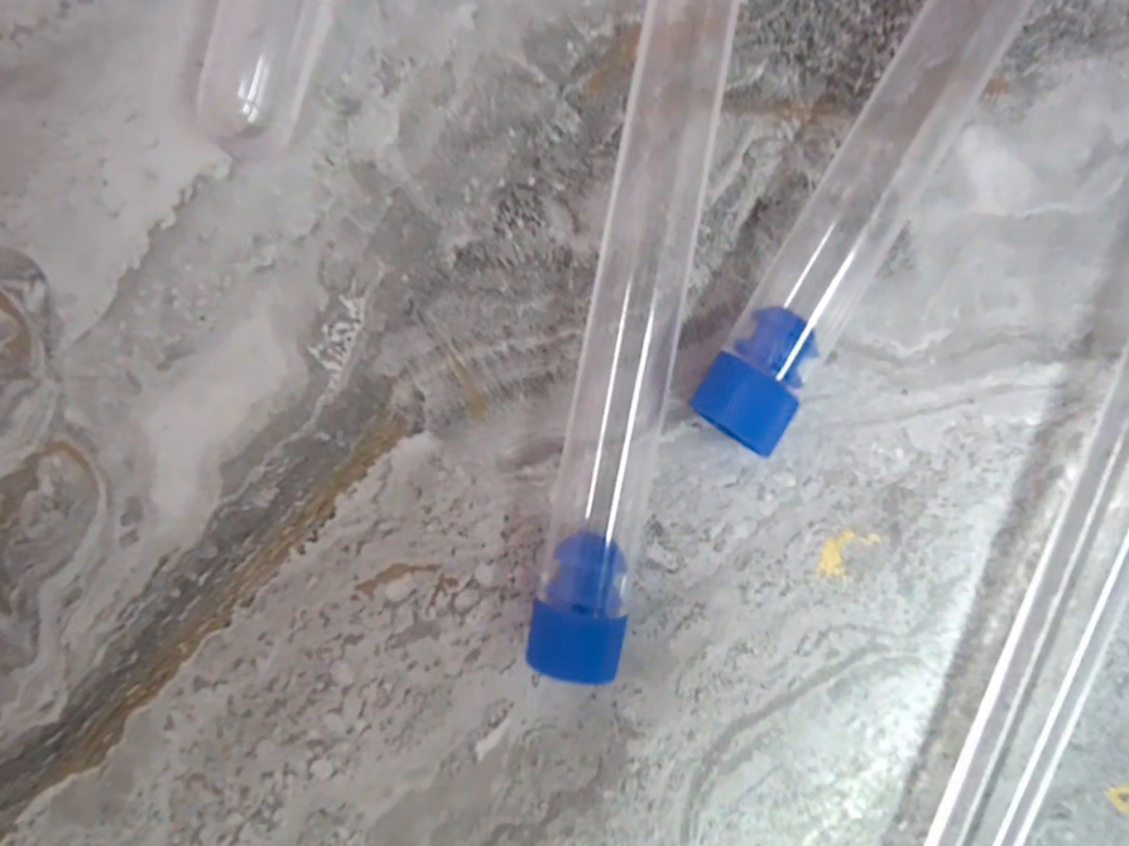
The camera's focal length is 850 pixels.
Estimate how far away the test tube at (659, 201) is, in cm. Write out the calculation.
True size ≈ 1.5 cm
Edges: (611, 192), (702, 209)
Size in the image = √((702 - 611)² + (209 - 192)²) = 93 px
Distance = focal length × true size / size in the image = 850 × 1.5 / 93 = 13.7 cm
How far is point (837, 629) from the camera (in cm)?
15.1
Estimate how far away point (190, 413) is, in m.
0.138
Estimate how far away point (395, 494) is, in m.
0.142
